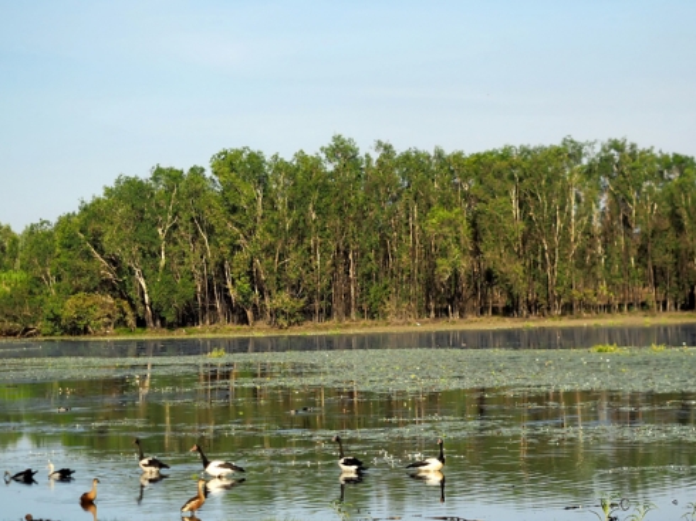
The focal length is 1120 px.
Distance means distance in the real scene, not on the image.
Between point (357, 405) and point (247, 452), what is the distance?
32.5 ft

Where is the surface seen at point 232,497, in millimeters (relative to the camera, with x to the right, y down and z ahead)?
(-2016, 4148, 19769)

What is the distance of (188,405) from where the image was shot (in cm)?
3710

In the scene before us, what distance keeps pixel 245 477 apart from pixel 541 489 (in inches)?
231

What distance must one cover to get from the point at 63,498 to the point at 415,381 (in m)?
23.9

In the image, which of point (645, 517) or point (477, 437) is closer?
point (645, 517)

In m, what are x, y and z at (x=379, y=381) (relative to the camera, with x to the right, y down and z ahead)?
(1.26, 4.73, 43.99)

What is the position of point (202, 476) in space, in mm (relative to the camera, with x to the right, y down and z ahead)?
(-2849, 4241, 22242)

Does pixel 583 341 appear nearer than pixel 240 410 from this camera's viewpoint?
No

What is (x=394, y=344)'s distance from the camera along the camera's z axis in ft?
257

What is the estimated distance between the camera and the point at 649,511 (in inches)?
678

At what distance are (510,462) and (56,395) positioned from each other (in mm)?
24741

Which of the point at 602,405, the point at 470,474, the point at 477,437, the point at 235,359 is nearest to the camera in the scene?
the point at 470,474

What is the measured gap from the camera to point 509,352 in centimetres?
6093

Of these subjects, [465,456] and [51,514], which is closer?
[51,514]

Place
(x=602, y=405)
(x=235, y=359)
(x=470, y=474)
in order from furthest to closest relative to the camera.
(x=235, y=359), (x=602, y=405), (x=470, y=474)

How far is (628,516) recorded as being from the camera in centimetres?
1688

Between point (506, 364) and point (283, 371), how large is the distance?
33.7 feet

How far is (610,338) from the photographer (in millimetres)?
75196

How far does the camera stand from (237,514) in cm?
1792

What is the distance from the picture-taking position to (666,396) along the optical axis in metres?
34.3

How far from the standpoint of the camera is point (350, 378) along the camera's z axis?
46.0m

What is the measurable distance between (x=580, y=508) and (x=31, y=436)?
1751 centimetres
